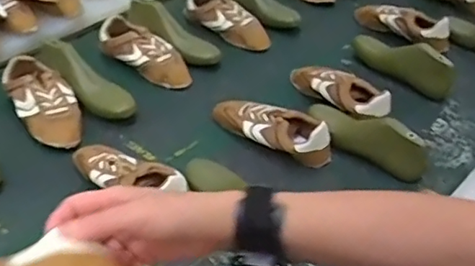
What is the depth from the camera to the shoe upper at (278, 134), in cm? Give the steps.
Edge pixels: (215, 106), (330, 159)
Physical size parallel to the image plane ≈ 23.4 cm
Size in the image = √((330 − 215)² + (159 − 106)²) = 127 px
Focal length ≈ 550 px
Depth = focal length × physical size / size in the image = 550 × 23.4 / 127 = 101.3 cm
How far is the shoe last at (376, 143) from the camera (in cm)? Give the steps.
Edge pixels: (310, 106), (428, 166)
Physical size parallel to the image plane ≈ 24.2 cm
Size in the image = √((428 − 310)² + (166 − 106)²) = 132 px
Depth = focal length × physical size / size in the image = 550 × 24.2 / 132 = 100.8 cm
